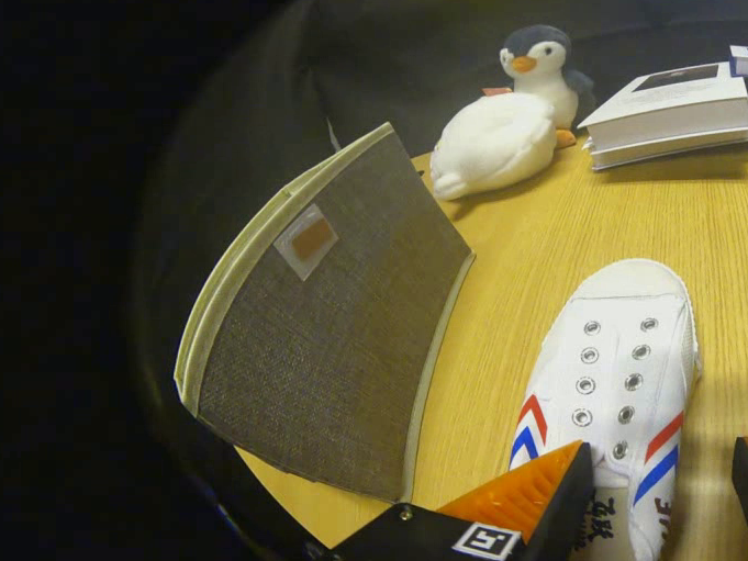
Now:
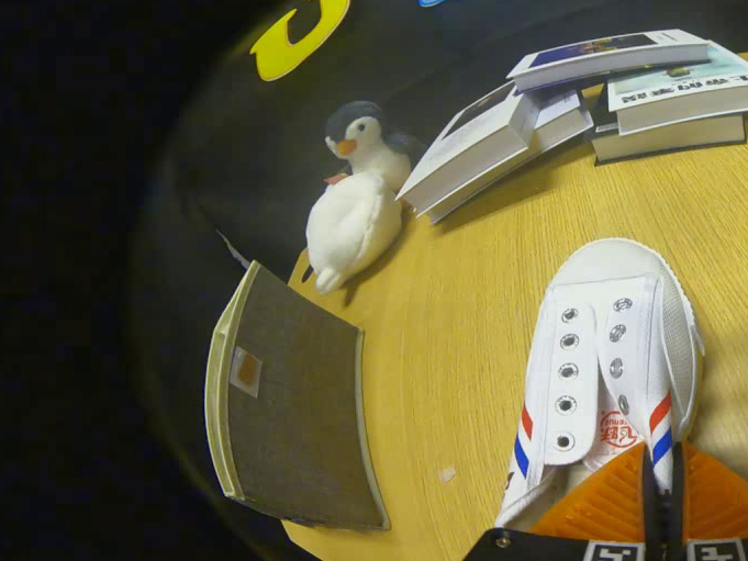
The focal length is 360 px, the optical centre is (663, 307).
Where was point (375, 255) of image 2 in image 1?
[516, 178]
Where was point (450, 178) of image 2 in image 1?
[644, 129]
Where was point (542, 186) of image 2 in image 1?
[735, 173]
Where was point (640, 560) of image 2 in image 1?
on the gripper
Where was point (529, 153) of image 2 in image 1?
[738, 135]
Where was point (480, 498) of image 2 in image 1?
hidden
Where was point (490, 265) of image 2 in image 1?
[670, 232]
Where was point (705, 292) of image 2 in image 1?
out of view
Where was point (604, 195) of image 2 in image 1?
out of view
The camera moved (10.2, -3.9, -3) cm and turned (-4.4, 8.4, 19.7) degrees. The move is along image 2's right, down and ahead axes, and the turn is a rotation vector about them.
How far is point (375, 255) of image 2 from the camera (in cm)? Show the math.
In image 1: (516, 178)
Lens distortion: too large to triangulate
Estimated depth ≈ 36.3 cm
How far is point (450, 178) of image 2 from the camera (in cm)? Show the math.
In image 1: (644, 129)
Lens distortion: too large to triangulate
Estimated depth ≈ 30.6 cm
